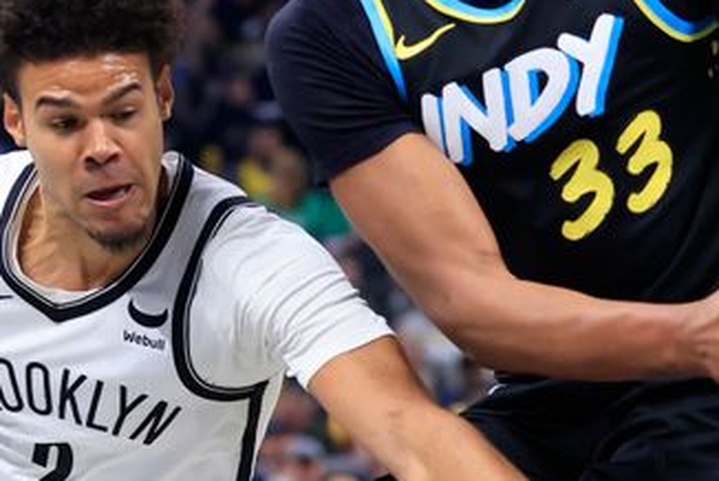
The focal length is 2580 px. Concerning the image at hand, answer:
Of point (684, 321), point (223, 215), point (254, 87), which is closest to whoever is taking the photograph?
point (684, 321)

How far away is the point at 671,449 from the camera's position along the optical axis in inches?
174

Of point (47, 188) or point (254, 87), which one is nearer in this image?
point (47, 188)

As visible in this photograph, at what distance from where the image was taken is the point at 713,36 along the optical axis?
439 cm

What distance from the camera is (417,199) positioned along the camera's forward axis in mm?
4291

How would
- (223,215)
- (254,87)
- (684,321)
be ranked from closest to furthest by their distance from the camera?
(684,321) < (223,215) < (254,87)

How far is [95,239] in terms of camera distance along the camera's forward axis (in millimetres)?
4470

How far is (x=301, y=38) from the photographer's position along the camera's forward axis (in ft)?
14.6

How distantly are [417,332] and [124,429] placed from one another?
8.74m

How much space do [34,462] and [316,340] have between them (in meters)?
0.68

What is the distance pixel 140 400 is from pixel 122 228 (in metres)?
0.32

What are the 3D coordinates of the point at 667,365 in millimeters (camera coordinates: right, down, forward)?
(468, 189, 3936)

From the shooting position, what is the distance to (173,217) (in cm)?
457

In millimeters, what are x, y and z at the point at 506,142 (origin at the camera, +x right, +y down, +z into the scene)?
(246, -165, 4335)

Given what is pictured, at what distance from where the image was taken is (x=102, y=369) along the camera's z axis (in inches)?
178

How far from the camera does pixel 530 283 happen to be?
420cm

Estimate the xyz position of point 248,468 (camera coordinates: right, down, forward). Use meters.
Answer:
(-0.20, 0.42, 4.72)

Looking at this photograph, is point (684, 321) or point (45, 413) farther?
point (45, 413)

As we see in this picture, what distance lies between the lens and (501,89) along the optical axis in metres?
4.31

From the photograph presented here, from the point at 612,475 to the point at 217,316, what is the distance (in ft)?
2.39

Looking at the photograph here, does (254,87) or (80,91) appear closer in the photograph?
(80,91)

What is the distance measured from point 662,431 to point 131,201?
989mm

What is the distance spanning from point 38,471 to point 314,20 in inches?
37.8
